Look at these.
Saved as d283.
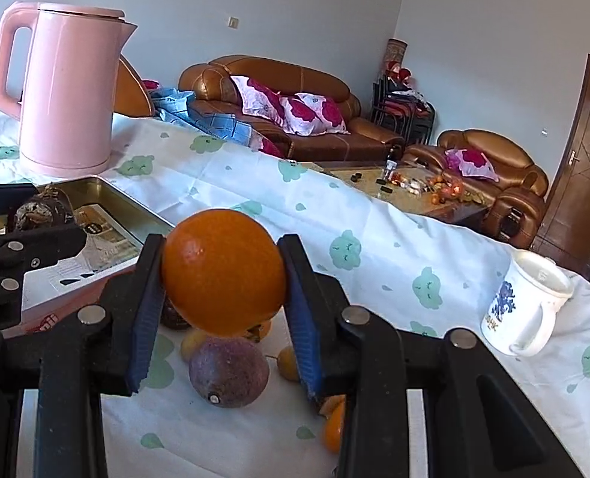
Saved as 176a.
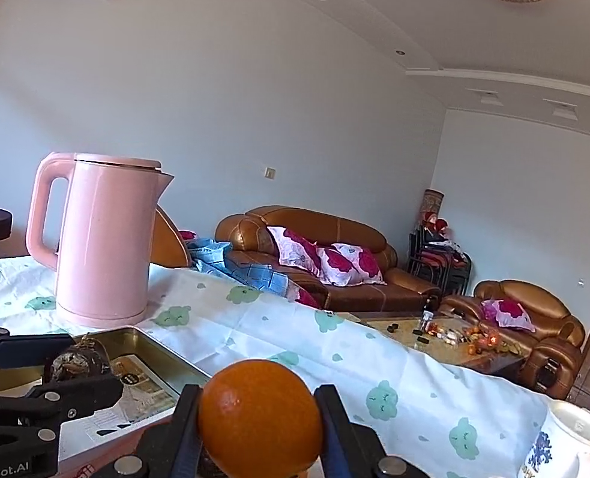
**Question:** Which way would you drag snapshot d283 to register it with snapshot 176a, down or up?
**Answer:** down

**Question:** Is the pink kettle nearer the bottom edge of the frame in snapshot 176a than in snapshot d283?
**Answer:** yes

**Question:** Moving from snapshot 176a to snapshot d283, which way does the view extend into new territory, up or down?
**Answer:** down

